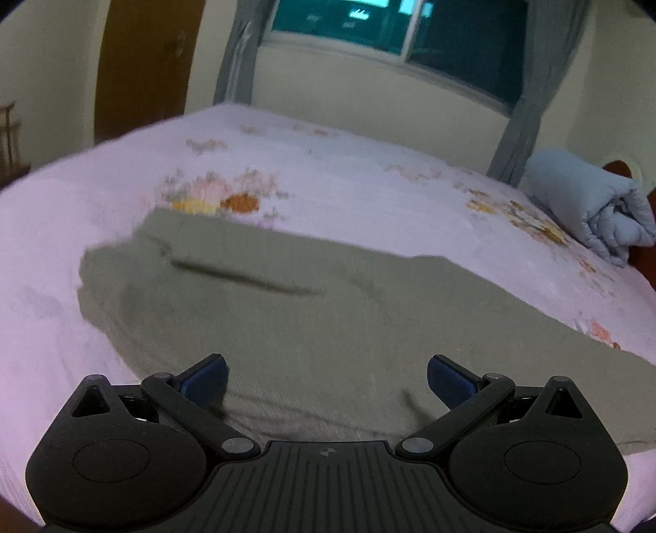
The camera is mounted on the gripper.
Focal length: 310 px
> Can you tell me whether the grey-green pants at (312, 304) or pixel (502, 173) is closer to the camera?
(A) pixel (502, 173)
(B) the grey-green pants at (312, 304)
B
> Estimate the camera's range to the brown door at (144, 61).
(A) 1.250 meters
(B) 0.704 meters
A
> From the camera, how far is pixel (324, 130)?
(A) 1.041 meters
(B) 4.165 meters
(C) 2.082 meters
A
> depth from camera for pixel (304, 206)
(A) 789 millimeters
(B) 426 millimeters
B
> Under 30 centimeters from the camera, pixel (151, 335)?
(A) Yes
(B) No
A
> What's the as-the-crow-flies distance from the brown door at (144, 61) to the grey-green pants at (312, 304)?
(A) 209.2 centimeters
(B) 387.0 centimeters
A
